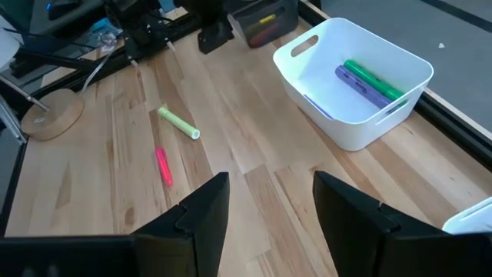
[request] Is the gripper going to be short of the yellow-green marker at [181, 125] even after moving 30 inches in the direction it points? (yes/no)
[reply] No.
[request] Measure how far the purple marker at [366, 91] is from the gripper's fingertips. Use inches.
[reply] 13.6 inches.
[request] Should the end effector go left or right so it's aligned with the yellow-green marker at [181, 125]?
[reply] Left.
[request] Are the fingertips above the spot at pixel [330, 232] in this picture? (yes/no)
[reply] Yes.
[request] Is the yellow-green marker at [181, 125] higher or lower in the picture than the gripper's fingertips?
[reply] Higher.
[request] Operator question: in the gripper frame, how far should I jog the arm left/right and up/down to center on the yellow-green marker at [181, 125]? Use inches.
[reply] 5.5 inches left, then 3.4 inches down.
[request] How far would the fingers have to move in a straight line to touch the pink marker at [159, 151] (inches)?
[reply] 15.5 inches.
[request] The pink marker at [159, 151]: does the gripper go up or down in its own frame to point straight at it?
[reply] Down.
